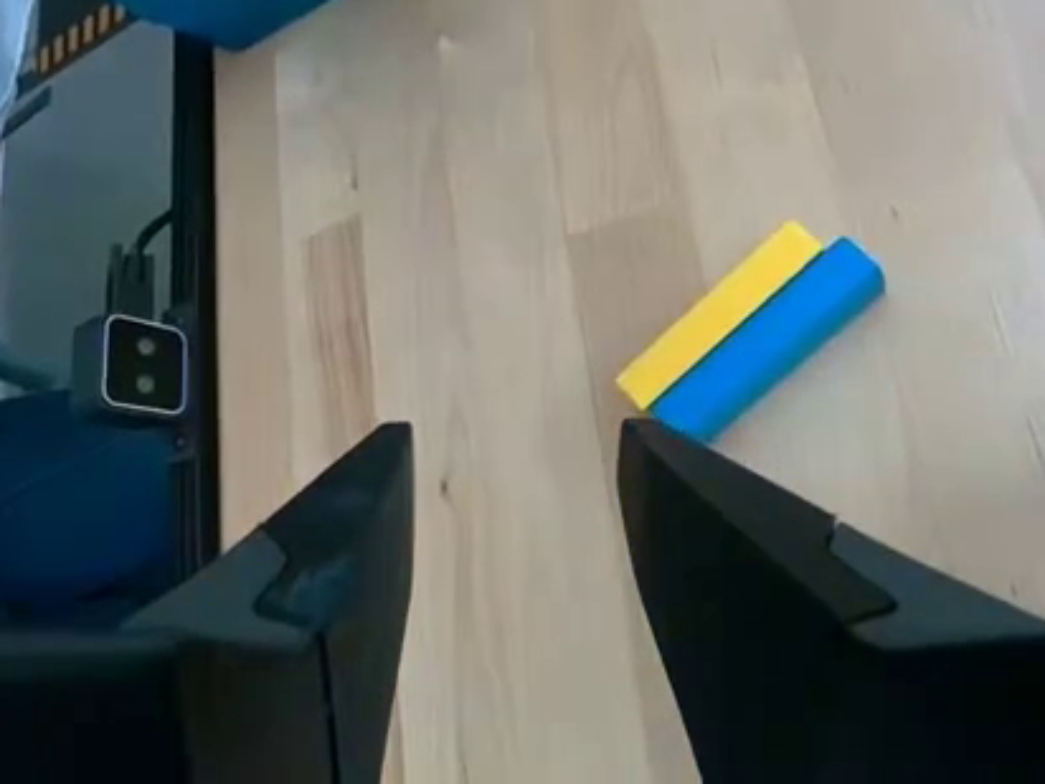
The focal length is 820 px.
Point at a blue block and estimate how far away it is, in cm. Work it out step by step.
Pixel: (835, 287)
Opposite edges: (747, 320), (791, 370)
Size in pixels = sqrt((791 - 747)^2 + (370 - 320)^2) = 67 px
True size: about 1.9 cm
Distance from the camera = focal length * true size / size in pixels = 820 * 1.9 / 67 = 23.3 cm
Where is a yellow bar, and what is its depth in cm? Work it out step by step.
Pixel: (785, 252)
Opposite edges: (627, 395), (808, 232)
Size in pixels = sqrt((808 - 627)^2 + (395 - 232)^2) = 244 px
True size: about 7.2 cm
Distance from the camera = focal length * true size / size in pixels = 820 * 7.2 / 244 = 24.2 cm
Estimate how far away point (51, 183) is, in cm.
212.9
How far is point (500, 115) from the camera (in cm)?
34.1
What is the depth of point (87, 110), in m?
2.117
